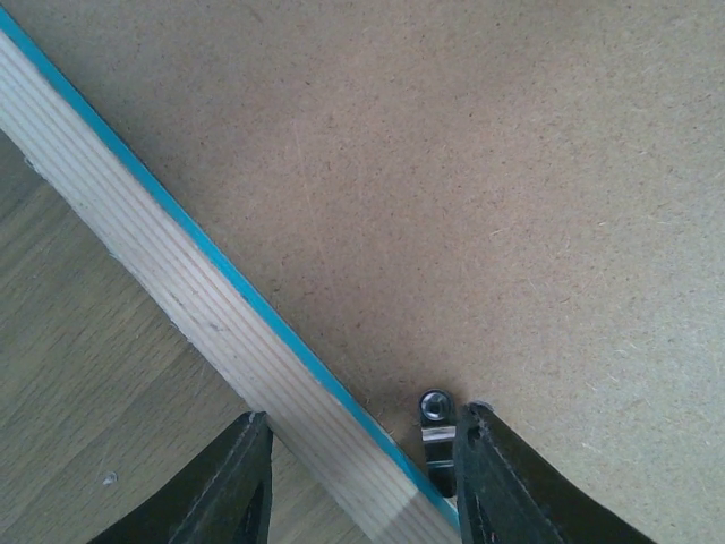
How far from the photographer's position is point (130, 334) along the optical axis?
0.369 feet

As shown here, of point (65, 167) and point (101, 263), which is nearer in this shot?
point (65, 167)

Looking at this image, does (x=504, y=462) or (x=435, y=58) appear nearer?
(x=504, y=462)

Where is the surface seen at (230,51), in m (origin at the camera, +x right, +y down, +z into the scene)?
(-0.031, -0.053, 0.104)

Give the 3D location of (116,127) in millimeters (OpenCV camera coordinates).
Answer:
(-60, -36, 107)

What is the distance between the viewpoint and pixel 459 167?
101mm

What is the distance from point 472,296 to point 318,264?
1.45 inches

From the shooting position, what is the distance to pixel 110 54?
10.6 cm

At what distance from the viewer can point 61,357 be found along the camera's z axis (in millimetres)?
115

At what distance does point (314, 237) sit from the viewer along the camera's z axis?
0.346 feet

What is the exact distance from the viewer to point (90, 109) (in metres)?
0.100

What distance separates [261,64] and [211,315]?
60mm

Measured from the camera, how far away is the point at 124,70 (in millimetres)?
106

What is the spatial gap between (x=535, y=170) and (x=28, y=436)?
0.478 feet

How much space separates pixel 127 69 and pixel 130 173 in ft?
0.111

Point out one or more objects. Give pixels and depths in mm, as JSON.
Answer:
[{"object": "brown backing", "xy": [476, 170], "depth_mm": 101}, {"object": "bench", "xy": [79, 397], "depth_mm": 115}, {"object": "metal clip", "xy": [437, 431], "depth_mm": 101}]

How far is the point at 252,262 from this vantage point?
0.107m

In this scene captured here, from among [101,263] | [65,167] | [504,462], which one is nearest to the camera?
[504,462]
